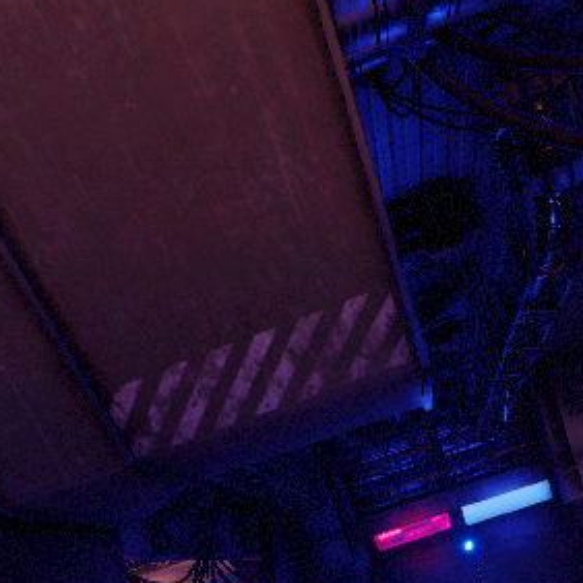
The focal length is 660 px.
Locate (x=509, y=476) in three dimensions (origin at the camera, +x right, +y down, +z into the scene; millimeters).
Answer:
(11037, 9452, 31747)

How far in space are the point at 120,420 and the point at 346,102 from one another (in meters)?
3.29

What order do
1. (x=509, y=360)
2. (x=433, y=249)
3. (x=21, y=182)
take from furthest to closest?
(x=509, y=360) → (x=433, y=249) → (x=21, y=182)

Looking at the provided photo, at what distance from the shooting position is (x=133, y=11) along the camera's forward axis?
4.93 meters

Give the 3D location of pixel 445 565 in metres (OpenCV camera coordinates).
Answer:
(7.93, 14.14, 31.66)

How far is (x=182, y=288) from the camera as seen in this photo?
5572 mm

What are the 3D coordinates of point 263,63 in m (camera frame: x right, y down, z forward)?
(-0.18, -1.54, 5.06)

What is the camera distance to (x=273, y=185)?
5.34 metres

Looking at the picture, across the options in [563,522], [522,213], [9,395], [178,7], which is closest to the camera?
[178,7]

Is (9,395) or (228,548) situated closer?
(9,395)

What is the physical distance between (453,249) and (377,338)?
8.32 m

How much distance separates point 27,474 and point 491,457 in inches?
1177

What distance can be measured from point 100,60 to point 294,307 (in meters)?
2.26

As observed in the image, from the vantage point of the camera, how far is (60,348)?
18.4ft

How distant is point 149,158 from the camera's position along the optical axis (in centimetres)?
523

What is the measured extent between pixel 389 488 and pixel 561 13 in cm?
2651

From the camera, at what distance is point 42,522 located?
22.5ft

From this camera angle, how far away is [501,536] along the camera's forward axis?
1247 inches

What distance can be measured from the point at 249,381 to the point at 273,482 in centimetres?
1609

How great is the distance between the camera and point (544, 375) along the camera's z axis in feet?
97.7

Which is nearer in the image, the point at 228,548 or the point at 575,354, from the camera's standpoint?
the point at 228,548

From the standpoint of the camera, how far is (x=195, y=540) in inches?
821

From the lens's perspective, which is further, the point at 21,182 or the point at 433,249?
the point at 433,249
